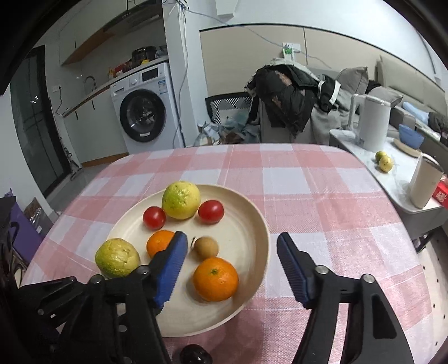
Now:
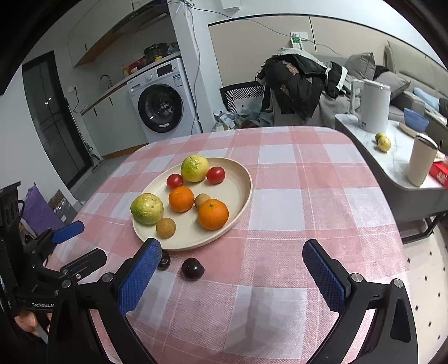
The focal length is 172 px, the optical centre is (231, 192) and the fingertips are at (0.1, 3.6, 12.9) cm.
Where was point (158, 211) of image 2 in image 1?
[133, 267]
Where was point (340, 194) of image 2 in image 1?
[368, 236]
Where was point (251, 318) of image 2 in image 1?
out of view
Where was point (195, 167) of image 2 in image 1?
[182, 201]
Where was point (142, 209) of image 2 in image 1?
[112, 265]
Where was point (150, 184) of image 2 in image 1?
[122, 219]
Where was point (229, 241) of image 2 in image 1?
[241, 315]
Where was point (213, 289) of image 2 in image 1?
out of view
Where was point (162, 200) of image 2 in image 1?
[138, 249]
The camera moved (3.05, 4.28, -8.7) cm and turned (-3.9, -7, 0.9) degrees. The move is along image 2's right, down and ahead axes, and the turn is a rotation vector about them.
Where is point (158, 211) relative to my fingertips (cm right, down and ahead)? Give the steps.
Same point in image 1: (133, 267)
Lens distortion: too large to triangulate
Depth ~ 25.7 cm
Right of the camera ~ -11.8 cm
Down from the camera ~ 3.0 cm
Offset = (right, down, depth) - fingertips = (-11.8, 3.0, 25.7) - (0.1, 3.6, 12.9) = (-11.9, -0.6, 12.8) cm
Between the fingers? no
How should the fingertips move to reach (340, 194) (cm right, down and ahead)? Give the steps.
Same point in image 1: (368, 236)
Lens distortion: too large to triangulate
Depth ~ 24.4 cm
Right of the camera ~ 18.1 cm
Down from the camera ~ 0.3 cm
Offset = (right, down, depth) - fingertips = (18.1, 0.3, 24.4) - (0.1, 3.6, 12.9) = (18.0, -3.3, 11.5) cm
Between the fingers? no
